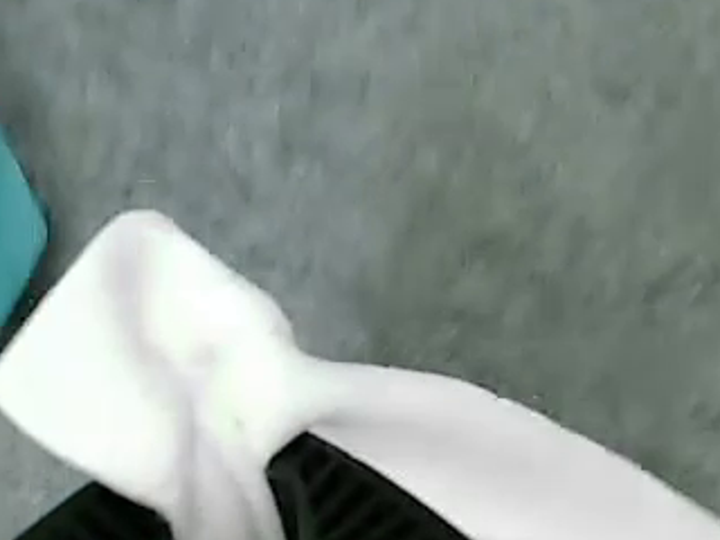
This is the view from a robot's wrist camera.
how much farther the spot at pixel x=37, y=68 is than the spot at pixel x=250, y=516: 96mm
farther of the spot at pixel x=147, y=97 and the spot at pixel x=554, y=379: The spot at pixel x=554, y=379
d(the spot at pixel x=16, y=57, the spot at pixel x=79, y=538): 145mm
